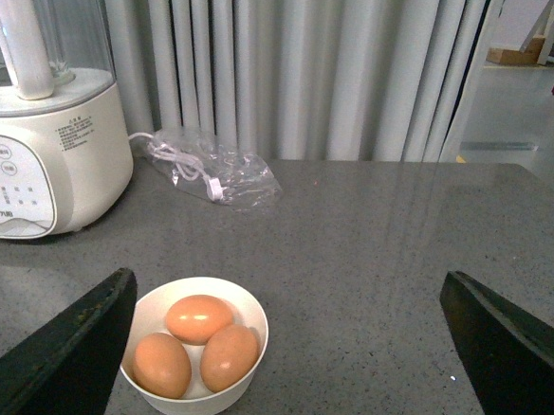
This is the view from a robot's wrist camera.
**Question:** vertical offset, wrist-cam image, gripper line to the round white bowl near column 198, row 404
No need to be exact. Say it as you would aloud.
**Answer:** down: one hundred eighty-two millimetres

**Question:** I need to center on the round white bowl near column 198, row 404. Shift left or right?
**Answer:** left

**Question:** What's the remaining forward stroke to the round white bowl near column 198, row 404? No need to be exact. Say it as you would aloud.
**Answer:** seventy-five millimetres

